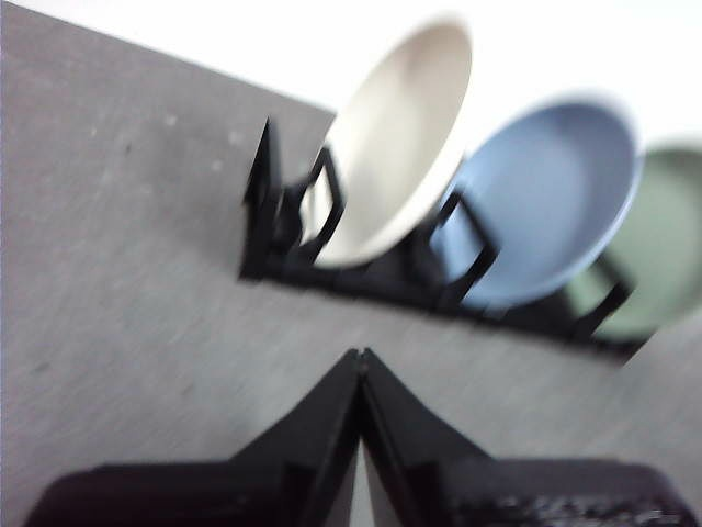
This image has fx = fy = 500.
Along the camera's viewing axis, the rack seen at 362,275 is 390 mm out.
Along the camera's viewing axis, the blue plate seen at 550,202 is 453 mm out.
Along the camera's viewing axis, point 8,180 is 345 mm out.
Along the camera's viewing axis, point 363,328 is 378 mm out.
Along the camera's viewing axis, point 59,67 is 501 mm out.
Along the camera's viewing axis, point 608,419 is 412 mm out.
